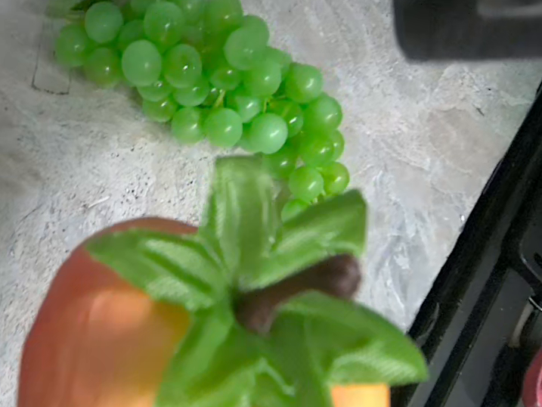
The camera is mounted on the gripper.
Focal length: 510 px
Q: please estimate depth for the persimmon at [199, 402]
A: 60 millimetres
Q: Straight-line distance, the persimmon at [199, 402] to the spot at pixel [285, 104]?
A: 210 millimetres
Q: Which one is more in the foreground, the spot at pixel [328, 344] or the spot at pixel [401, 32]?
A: The spot at pixel [328, 344]
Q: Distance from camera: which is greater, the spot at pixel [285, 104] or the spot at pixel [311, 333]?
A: The spot at pixel [285, 104]
